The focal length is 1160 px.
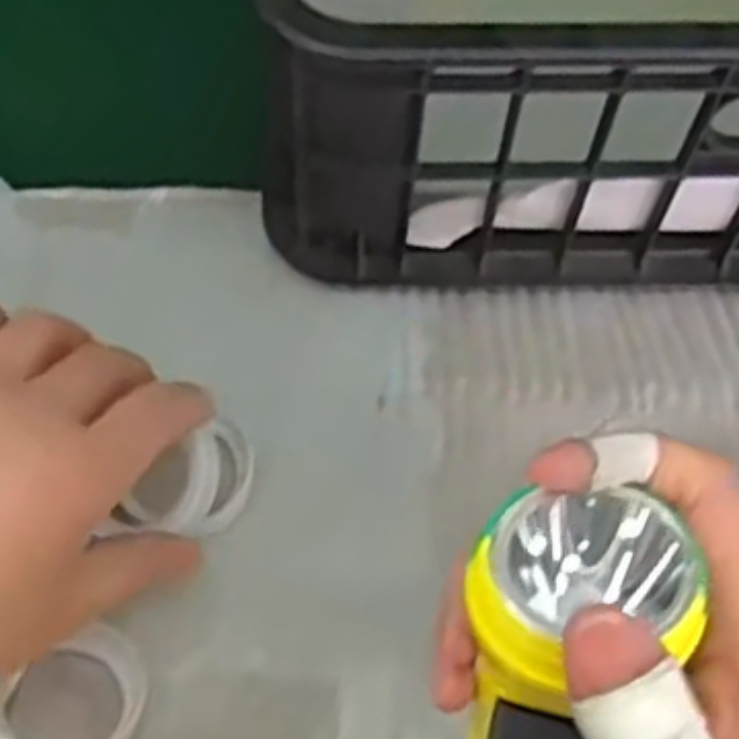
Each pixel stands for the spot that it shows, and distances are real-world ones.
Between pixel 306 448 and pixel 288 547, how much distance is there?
1.58 inches

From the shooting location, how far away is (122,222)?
494mm

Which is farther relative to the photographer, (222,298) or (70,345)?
(222,298)

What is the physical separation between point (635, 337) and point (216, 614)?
0.198m

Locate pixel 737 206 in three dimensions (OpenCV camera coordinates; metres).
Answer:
(0.139, -0.061, 0.460)

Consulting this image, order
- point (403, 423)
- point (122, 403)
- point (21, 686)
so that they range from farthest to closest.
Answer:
point (403, 423)
point (21, 686)
point (122, 403)

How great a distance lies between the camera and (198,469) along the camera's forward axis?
39.5 centimetres

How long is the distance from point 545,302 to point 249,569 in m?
0.162

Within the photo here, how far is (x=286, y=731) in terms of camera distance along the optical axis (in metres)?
0.390

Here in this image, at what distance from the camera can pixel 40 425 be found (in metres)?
0.326

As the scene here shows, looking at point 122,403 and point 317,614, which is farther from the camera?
point 317,614

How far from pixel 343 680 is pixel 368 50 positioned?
0.213 m

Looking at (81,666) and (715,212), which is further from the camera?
(715,212)

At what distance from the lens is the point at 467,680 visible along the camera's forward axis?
293mm

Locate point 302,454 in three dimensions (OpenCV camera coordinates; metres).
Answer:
(-0.026, 0.033, 0.446)

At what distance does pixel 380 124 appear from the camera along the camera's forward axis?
1.338ft

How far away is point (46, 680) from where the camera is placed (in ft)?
1.304

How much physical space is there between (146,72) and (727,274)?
70.6cm

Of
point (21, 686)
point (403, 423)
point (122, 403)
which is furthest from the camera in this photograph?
point (403, 423)

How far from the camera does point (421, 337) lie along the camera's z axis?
465mm

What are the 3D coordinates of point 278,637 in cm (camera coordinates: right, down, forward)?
(-3.3, 9.7, 41.1)

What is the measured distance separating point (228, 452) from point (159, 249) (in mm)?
111

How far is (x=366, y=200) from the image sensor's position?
1.453 ft
